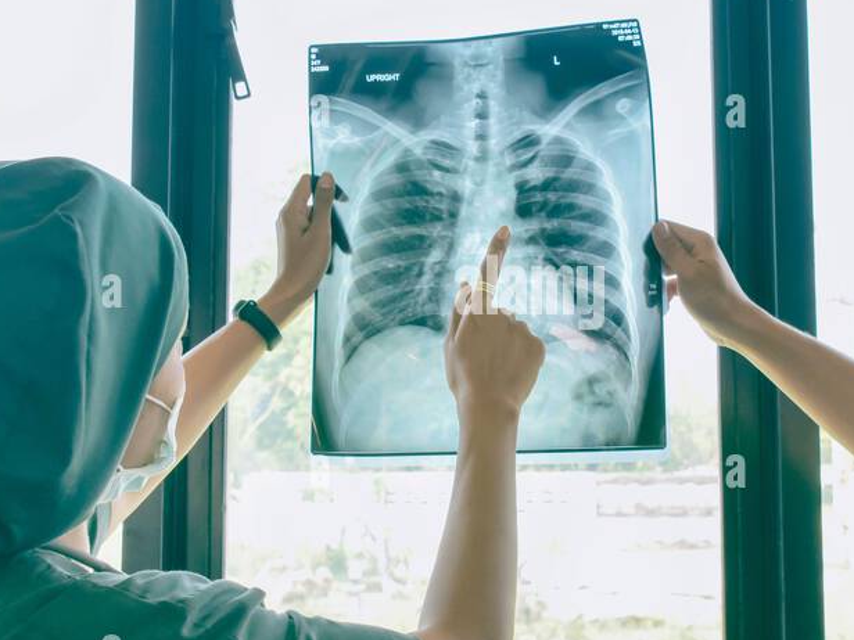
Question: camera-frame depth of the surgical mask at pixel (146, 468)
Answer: The depth is 1.03 meters.

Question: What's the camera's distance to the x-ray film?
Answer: I'd say 1.25 meters.

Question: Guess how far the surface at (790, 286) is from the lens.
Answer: Approximately 1.33 meters.

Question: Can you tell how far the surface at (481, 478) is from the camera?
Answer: Roughly 1.00 meters.

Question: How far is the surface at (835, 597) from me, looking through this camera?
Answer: Around 1.33 meters.

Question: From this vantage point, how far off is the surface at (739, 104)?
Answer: Looks like 1.35 meters.

